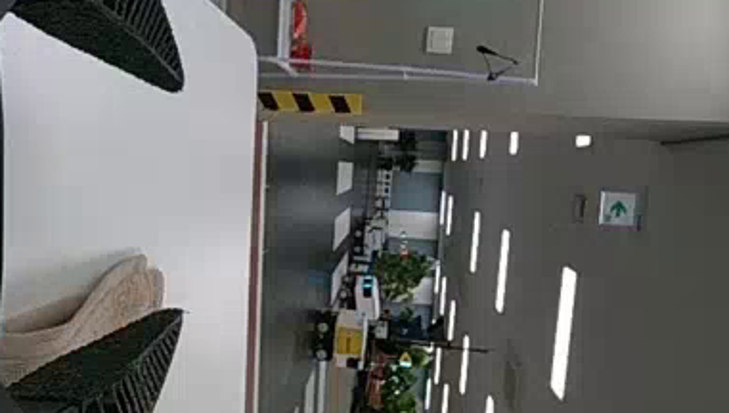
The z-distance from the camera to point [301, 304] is 4.75m.
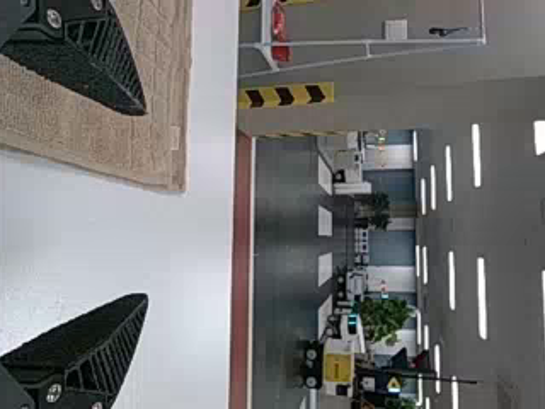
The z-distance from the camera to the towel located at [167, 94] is 0.42m.
